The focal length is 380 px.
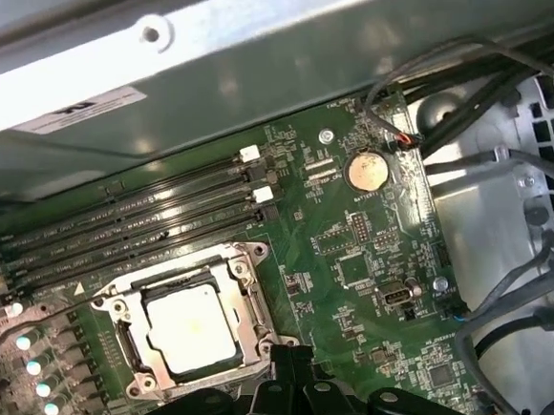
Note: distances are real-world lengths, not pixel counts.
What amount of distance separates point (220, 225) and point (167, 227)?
0.028 metres

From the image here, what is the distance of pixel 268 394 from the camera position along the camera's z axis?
0.105 metres

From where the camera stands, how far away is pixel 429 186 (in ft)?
0.663

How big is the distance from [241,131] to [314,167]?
1.68 inches

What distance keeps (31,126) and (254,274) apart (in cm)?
13.3

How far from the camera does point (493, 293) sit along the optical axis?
15.6cm

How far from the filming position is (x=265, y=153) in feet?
0.652

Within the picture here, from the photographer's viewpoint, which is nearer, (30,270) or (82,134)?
(82,134)

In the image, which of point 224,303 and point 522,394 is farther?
point 522,394

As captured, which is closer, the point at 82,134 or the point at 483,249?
the point at 82,134

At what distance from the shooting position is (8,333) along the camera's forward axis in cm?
20.6

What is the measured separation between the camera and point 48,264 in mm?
202

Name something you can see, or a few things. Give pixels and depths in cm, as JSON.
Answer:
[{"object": "cover", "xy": [254, 312], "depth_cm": 20.1}, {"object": "coin battery", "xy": [366, 170], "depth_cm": 19.4}]

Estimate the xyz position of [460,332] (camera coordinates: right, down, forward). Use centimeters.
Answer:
(9.1, 6.2, 18.9)

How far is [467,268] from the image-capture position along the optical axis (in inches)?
8.65

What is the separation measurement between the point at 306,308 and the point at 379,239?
0.179 ft

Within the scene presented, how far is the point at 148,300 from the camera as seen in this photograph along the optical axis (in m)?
0.200

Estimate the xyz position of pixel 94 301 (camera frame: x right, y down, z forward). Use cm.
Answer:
(-10.1, 5.2, 20.4)
